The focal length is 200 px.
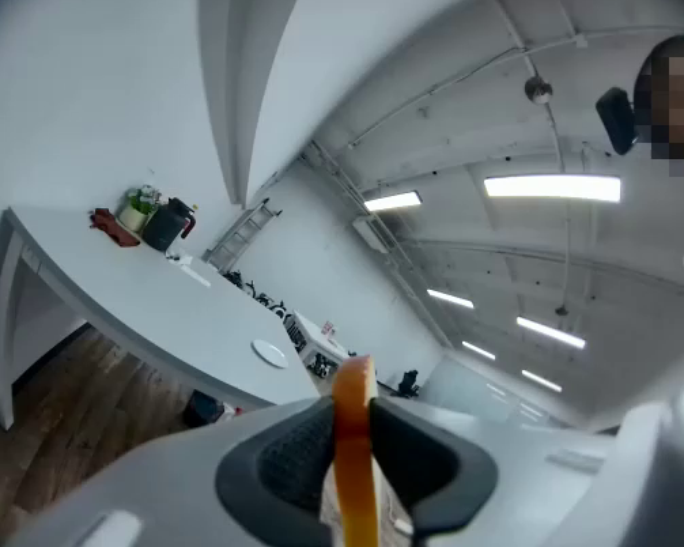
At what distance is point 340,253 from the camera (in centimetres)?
461.7

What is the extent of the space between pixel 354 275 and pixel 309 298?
1201mm

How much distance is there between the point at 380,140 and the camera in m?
2.596

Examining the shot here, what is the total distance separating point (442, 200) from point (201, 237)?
11.386ft

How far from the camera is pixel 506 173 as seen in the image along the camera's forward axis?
6.158 feet

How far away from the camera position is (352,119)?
2.407m

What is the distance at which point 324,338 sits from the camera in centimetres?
183.7

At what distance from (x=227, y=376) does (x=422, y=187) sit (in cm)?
340.0

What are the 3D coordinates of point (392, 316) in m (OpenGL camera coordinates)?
(1.361, -1.145, -5.343)

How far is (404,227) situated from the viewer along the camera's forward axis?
4269mm

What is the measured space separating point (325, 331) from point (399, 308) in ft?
12.386

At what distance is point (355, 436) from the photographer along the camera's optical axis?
8.8 centimetres

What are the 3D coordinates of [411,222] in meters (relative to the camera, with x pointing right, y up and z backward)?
(1.371, 1.033, -3.953)

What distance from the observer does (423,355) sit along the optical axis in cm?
586.3

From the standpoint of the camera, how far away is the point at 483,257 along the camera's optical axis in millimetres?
3378

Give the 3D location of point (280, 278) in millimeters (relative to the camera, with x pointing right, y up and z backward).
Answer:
(-1235, -85, -4054)

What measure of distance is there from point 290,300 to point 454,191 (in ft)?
11.621

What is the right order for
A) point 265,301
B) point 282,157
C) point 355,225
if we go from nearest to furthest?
point 282,157 < point 265,301 < point 355,225

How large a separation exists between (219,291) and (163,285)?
1.203 feet

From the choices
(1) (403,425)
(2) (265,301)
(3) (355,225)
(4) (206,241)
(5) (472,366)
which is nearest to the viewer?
(1) (403,425)

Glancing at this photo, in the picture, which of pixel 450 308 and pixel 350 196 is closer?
pixel 350 196

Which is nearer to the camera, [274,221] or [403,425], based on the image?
[403,425]
